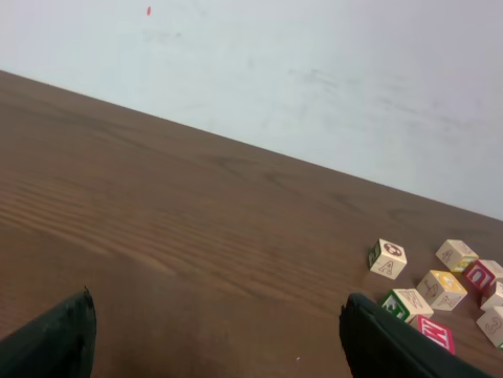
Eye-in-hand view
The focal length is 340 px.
From the camera's perspective, should a hand pushing the cream cube at 441,290 sideways toward the gripper start on its left or right side?
right

Which side of the image, right or left, is farther from the cream cube at 441,290?
left

